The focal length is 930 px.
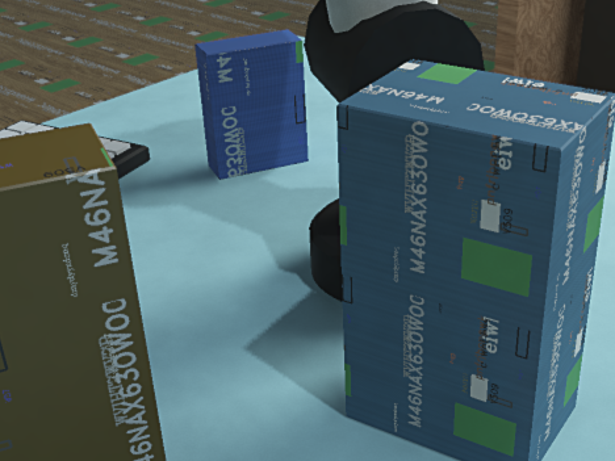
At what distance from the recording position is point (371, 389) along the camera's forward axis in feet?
1.413

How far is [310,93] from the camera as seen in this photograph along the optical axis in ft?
2.769

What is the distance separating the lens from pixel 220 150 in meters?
0.683

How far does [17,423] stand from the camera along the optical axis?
33.9cm

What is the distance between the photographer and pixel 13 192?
302 mm

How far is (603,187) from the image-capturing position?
38.7 cm

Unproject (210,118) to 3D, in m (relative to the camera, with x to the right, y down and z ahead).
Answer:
(-0.069, -0.080, 0.675)

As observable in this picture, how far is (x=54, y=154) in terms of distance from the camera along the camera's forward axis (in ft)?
1.056

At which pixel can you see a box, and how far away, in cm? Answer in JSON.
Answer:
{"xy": [469, 256], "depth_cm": 36.7}

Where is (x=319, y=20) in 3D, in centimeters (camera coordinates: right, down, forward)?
(0.7, -11.3, 50.8)

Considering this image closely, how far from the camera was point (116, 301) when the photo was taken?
0.333 meters
